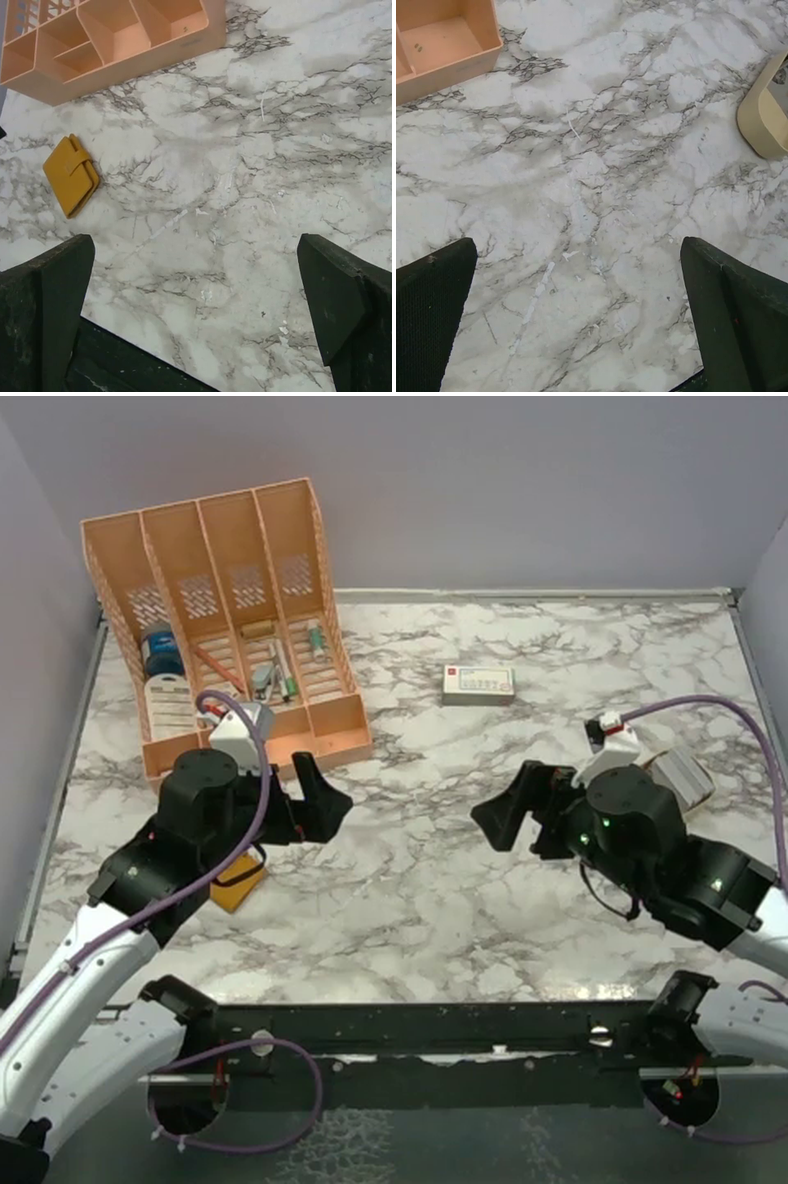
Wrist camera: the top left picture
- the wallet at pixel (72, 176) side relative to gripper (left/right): left
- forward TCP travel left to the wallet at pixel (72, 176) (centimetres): 26.8
